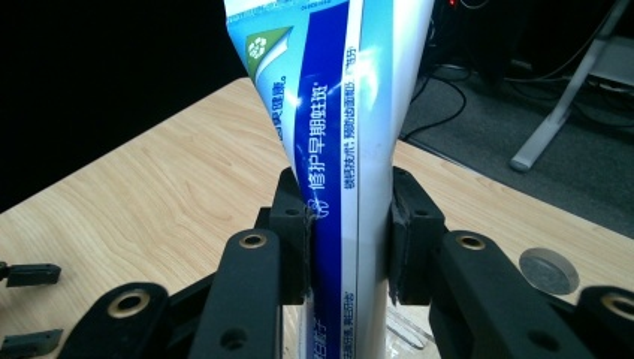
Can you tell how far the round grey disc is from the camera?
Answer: 0.310 m.
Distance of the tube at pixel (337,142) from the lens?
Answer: 0.079 m.
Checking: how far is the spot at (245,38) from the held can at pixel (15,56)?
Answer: Held can not visible.
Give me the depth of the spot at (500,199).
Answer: 0.368 m.
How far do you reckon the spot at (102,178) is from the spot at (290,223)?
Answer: 0.473 m.
